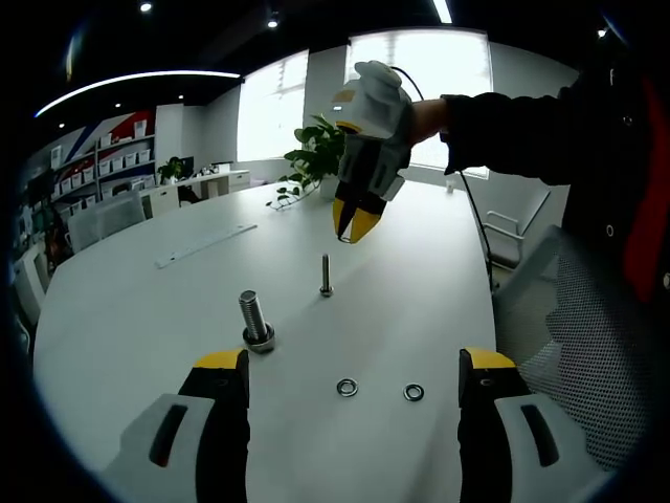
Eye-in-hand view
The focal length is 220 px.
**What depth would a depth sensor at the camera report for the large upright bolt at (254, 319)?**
~7.6 inches.

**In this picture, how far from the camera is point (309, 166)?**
~29.9 inches.

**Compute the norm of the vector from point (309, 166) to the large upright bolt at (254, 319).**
~27.2 inches.

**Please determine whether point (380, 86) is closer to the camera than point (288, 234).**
Yes.

